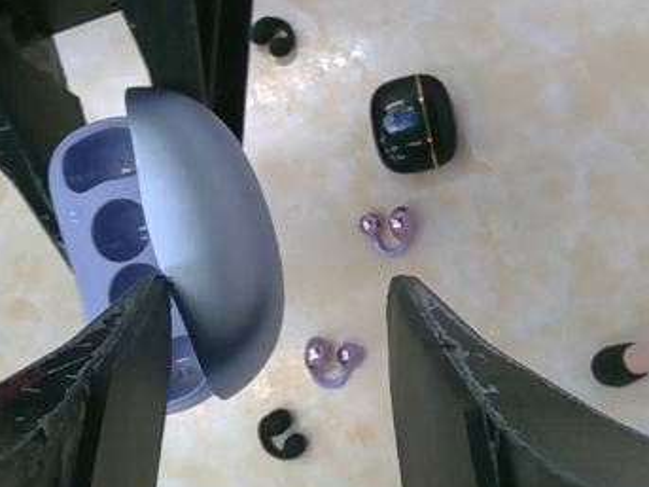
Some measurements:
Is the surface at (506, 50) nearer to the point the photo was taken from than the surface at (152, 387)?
No.
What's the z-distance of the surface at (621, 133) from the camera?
Around 43.5 centimeters.
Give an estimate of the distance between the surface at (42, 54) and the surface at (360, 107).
Around 28.0 centimeters.
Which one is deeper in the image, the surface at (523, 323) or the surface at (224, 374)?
The surface at (523, 323).
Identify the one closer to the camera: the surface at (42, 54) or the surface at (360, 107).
The surface at (42, 54).
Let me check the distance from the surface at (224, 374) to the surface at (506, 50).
Around 34.8 centimeters.
